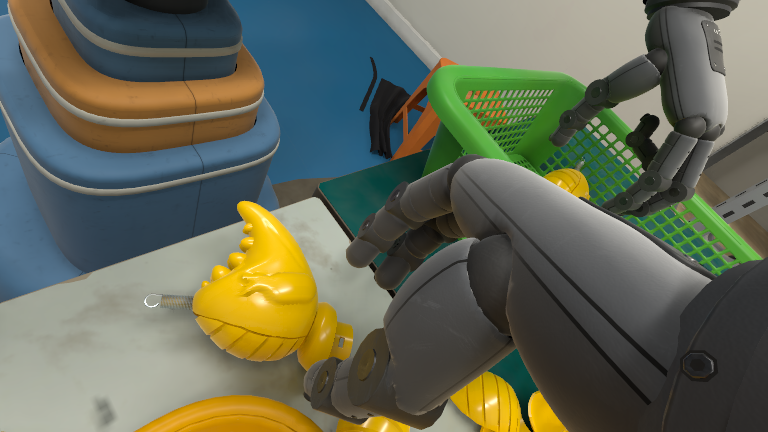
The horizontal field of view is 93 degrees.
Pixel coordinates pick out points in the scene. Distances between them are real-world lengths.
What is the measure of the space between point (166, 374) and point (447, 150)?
0.757 ft

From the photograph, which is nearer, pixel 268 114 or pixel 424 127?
pixel 268 114

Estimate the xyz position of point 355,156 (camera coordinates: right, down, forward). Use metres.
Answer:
(-0.111, -0.232, 1.424)

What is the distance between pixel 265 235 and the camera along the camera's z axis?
189mm

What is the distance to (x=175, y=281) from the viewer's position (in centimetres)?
20.0

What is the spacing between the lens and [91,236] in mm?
533

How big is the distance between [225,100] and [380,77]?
4.856 ft

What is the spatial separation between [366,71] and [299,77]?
1.370 feet

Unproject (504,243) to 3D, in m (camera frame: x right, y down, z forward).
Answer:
(0.028, 0.006, 0.086)

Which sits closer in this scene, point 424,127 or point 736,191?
point 424,127

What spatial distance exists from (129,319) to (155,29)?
0.378m

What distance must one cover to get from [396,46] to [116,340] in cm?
227.0

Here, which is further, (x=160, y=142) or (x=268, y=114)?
(x=268, y=114)

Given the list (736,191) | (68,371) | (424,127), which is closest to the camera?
(68,371)

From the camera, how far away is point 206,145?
0.542 m

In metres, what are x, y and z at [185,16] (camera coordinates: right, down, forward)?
(-0.243, -0.244, 0.448)

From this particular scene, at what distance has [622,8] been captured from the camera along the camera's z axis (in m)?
1.519

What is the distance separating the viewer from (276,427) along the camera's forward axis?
13.1cm

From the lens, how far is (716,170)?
147.7 cm

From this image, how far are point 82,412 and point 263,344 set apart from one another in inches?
3.00

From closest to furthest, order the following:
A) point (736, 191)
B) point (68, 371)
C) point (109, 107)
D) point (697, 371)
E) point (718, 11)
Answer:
point (697, 371) → point (68, 371) → point (718, 11) → point (109, 107) → point (736, 191)

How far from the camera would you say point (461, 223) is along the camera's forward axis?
114mm

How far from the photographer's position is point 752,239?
122.6 cm
